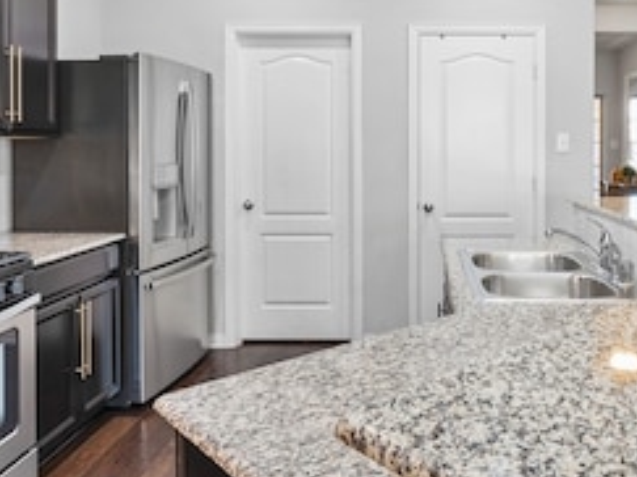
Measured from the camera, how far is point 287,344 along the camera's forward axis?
15.1 ft

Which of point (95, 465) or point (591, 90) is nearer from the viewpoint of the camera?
point (95, 465)

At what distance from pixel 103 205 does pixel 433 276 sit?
6.32 feet

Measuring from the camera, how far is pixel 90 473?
307cm

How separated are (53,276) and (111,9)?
6.85 feet

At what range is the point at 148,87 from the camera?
353 cm

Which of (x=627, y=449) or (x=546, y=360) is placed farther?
(x=546, y=360)

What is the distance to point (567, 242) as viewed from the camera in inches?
119

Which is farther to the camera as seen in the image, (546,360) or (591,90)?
(591,90)

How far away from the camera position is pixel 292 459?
976 mm

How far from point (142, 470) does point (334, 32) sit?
8.31 feet

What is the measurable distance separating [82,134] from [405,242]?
187 centimetres

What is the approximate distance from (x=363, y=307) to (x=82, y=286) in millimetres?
1760

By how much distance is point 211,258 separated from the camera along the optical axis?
4.38 meters

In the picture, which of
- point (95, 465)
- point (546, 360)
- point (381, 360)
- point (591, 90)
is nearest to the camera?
point (546, 360)

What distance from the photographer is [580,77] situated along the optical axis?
413cm

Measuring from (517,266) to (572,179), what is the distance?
160 centimetres

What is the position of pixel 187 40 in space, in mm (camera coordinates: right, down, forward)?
(-744, -1178, 4397)

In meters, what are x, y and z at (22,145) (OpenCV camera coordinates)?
(-1.37, -0.46, 3.70)

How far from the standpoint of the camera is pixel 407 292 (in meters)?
4.43

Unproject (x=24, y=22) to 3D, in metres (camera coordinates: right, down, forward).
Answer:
(-1.23, -0.94, 3.29)

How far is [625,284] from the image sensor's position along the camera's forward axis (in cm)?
225

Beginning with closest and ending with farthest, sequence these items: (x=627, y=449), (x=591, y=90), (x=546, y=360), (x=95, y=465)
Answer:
(x=627, y=449) < (x=546, y=360) < (x=95, y=465) < (x=591, y=90)
